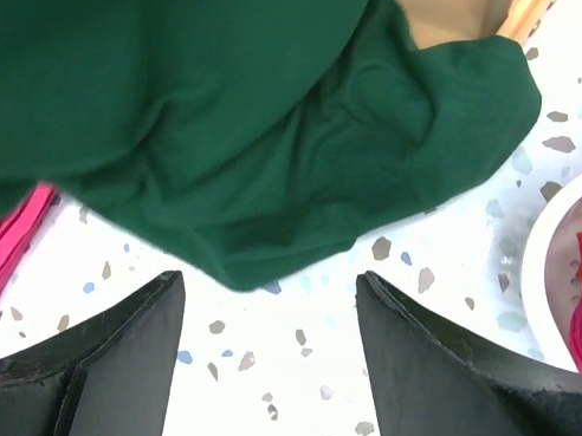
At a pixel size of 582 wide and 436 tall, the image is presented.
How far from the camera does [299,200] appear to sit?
13.30 inches

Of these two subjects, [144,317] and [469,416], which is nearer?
[469,416]

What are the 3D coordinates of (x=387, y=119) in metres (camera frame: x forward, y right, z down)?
(0.320, 0.065, -0.067)

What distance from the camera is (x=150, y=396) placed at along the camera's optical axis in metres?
0.107

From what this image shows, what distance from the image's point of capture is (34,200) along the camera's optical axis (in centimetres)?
44.7

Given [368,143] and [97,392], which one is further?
[368,143]

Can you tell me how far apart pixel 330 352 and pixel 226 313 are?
0.096m

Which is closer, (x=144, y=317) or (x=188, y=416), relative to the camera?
(x=144, y=317)

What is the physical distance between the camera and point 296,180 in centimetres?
33.1

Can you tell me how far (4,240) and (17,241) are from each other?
1.3 cm

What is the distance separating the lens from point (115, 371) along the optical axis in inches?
3.27

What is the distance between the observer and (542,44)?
0.358 metres

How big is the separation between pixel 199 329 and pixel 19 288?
0.690 feet

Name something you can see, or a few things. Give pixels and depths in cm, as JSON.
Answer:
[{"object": "hem", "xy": [292, 262], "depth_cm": 36.5}]

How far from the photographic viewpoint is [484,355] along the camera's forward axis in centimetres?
8.0

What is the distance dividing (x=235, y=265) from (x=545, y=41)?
0.945 ft

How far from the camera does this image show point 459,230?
1.182ft

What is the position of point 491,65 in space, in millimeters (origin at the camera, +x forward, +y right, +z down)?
(304, 129, -98)
